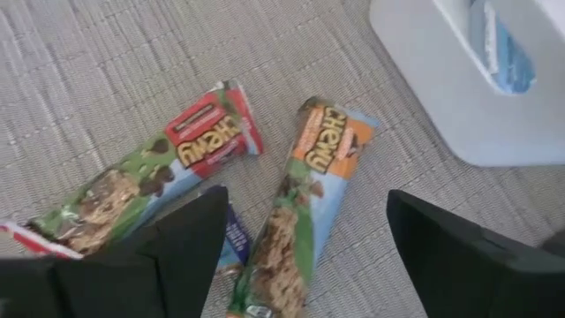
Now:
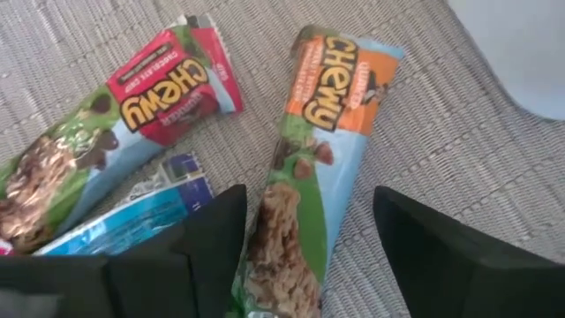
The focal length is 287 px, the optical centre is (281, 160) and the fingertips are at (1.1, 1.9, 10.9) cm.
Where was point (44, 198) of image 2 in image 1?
[112, 218]
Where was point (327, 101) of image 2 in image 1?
[323, 152]
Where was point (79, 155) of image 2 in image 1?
[142, 185]
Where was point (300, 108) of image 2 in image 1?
[303, 154]
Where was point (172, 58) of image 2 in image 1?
[216, 114]
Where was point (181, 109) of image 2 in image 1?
[223, 153]
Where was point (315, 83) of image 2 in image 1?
[315, 138]
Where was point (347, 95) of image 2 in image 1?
[336, 149]
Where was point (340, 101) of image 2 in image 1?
[331, 153]
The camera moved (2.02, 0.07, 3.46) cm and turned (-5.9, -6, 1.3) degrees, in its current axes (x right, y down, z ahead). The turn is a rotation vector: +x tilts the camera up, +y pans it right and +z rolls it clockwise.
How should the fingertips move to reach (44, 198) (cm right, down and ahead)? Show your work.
Same point in image 1: (112, 218)
Lens distortion: small
Without the rotation = (112, 218) rotated by (5.9, 6, -1.3) degrees = (153, 189)
Shift in x = 153 - 44 = 109 px
Pixels from centre = 153 - 281 = -128 px
Depth = (focal length × move right - pixels from centre × move ahead) / shift = (287 × 2.02 - (-128) × 3.46) / 109 = (579.74 - (-442.88)) / 109 = 1022.62 / 109 = 9.4 cm
Right of the camera = (x - centre x) × depth / focal length = (44 - 281) × 9.4 / 287 = -7.8 cm
Down from the camera = (y - centre y) × depth / focal length = (198 - 160) × 9.4 / 287 = 1.2 cm
From the fingertips = (right, down, depth) - fingertips = (-7.8, 1.2, 9.4) - (1.1, 1.9, 10.9) = (-8.9, -0.7, -1.5) cm
Between the fingers? no
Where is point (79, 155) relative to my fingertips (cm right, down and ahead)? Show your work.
Same point in image 1: (142, 185)
Lens distortion: small
Without the rotation = (142, 185) rotated by (5.9, 6, -1.3) degrees = (178, 158)
Shift in x = 178 - 79 = 99 px
Pixels from centre = 178 - 281 = -103 px
Depth = (focal length × move right - pixels from centre × move ahead) / shift = (287 × 2.02 - (-103) × 3.46) / 99 = (579.74 - (-356.38)) / 99 = 936.12 / 99 = 9.5 cm
Right of the camera ≈ -6.8 cm
Down from the camera ≈ -0.1 cm
From the fingertips = (right, down, depth) - fingertips = (-6.8, -0.1, 9.5) - (1.1, 1.9, 10.9) = (-7.9, -2.0, -1.4) cm
Between the fingers? no
